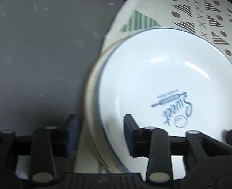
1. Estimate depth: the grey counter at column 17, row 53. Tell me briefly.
Somewhere near 232 mm.
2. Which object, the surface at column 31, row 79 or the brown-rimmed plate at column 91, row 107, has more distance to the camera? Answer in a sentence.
It's the surface at column 31, row 79.
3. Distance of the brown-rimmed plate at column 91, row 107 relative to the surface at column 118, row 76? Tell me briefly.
Around 43 mm.
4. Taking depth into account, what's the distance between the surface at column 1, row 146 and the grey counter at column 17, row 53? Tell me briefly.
~189 mm
